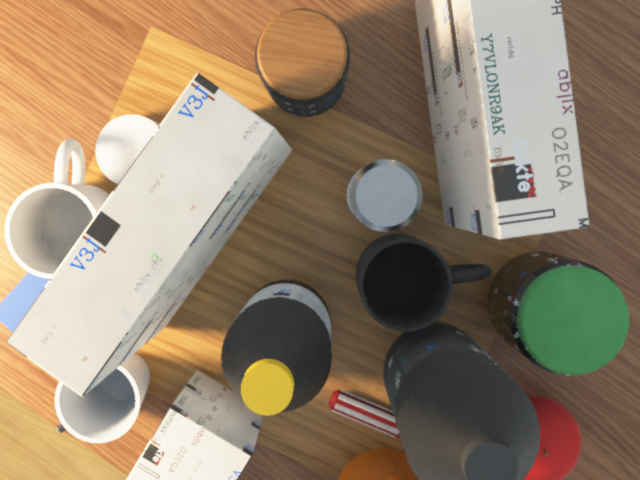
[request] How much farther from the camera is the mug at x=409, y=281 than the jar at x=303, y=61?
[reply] 16 cm
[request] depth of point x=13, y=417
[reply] 168 cm
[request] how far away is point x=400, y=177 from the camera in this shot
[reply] 76 cm
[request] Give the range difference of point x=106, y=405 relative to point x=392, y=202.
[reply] 12 cm
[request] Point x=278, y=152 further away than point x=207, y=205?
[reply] yes
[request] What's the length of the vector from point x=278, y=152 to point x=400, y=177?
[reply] 9 cm
